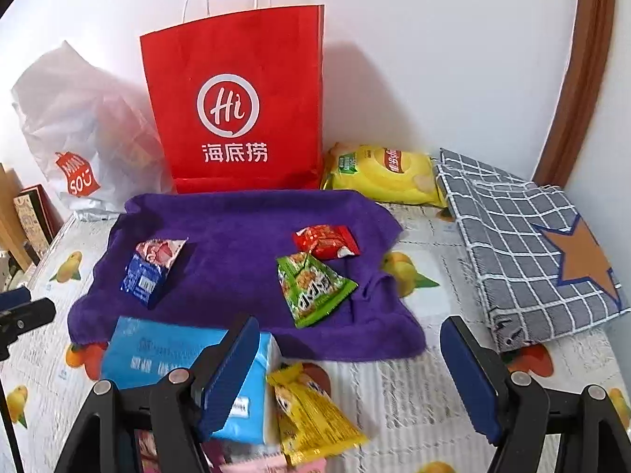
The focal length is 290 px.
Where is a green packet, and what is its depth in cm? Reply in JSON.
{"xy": [314, 289], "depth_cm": 26.7}
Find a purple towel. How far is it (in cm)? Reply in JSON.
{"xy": [222, 274], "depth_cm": 30.5}
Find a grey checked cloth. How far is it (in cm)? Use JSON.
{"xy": [504, 215], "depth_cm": 39.4}
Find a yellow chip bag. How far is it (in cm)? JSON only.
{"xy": [386, 175], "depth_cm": 40.6}
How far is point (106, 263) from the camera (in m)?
0.260
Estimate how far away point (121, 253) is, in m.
0.283
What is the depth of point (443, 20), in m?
0.329
